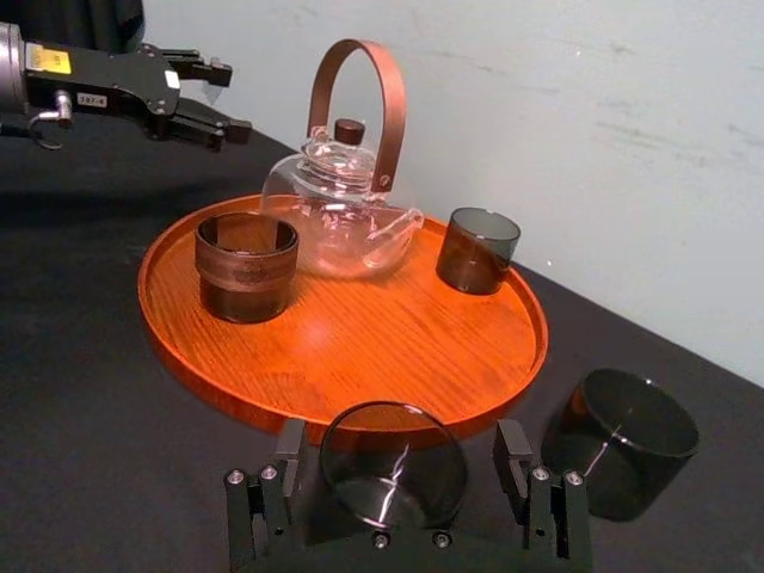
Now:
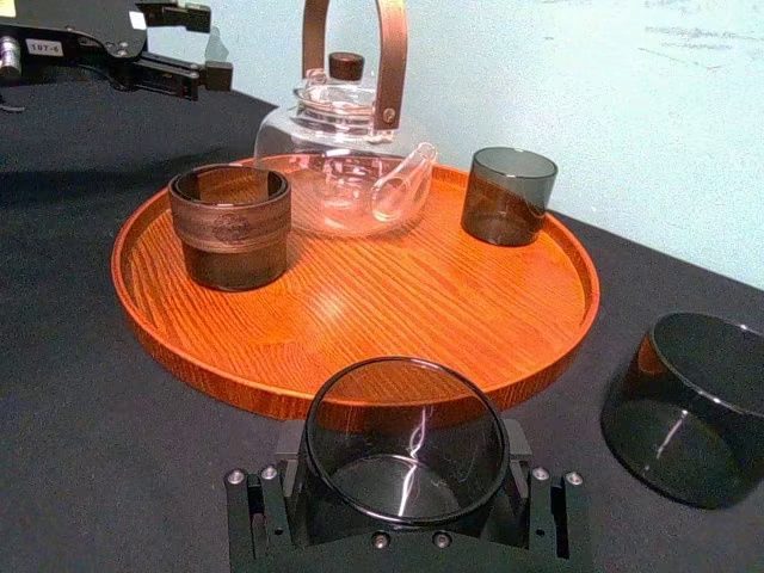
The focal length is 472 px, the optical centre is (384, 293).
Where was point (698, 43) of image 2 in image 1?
[638, 141]
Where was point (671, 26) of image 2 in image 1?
[617, 125]
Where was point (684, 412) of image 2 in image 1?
[605, 444]
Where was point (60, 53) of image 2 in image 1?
[104, 104]
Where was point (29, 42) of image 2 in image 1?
[79, 95]
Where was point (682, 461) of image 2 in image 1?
[598, 483]
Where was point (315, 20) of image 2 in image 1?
[324, 89]
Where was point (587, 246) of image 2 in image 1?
[541, 299]
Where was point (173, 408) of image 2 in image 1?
[198, 424]
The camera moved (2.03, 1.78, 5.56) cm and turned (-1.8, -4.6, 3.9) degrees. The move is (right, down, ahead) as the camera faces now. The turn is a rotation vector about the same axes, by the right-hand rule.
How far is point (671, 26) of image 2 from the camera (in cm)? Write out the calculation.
Same point in image 1: (617, 125)
Lens distortion: small
Corrected for the turn = (617, 125) rotated by (1.8, 4.6, -3.9) degrees = (656, 82)
Shift in y = 82 - 26 = 56 px
Pixels from centre = 82 - 293 = -211 px
Depth = (focal length * move down - pixels from centre * move ahead) / shift = (472 * 1.78 - (-211) * 5.56) / 56 = (840.16 - (-1173.16)) / 56 = 2013.32 / 56 = 36.0 cm
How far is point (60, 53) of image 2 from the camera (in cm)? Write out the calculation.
Same point in image 1: (104, 104)
Lens distortion: small
Corrected for the turn = (104, 104) rotated by (1.8, 4.6, -3.9) degrees = (138, 113)
Shift in x = 138 - 60 = 78 px
Pixels from centre = 138 - 384 = -246 px
Depth = (focal length * move right - pixels from centre * move ahead) / shift = (472 * 2.03 - (-246) * 5.56) / 78 = (958.16 - (-1367.76)) / 78 = 2325.92 / 78 = 29.8 cm
